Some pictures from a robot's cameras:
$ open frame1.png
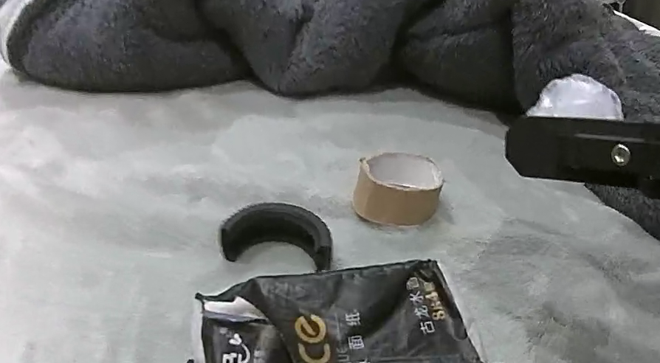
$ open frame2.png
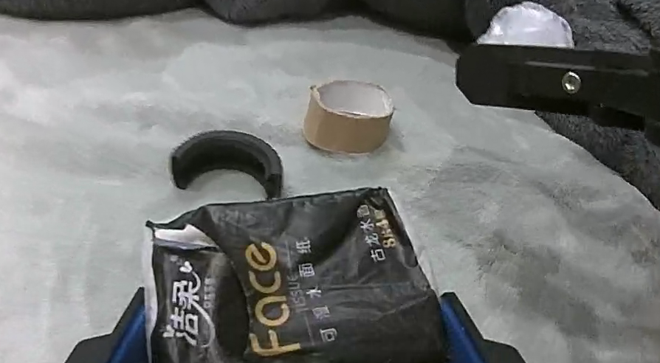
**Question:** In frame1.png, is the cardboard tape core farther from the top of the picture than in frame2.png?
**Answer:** yes

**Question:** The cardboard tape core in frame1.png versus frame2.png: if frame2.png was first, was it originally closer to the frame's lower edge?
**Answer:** no

